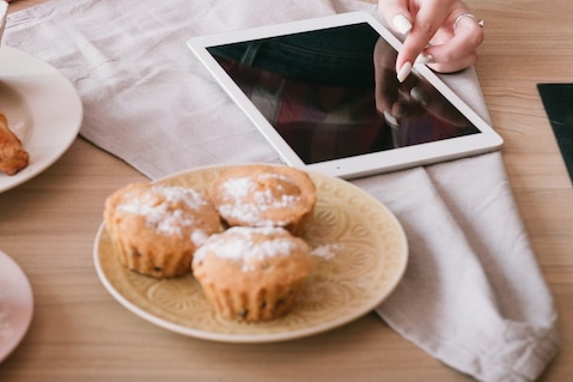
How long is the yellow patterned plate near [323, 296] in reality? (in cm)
21.3 cm.

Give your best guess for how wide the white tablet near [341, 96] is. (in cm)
14.5 cm.

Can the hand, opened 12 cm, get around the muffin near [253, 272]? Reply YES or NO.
YES.

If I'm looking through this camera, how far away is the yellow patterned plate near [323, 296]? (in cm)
113.9 cm.

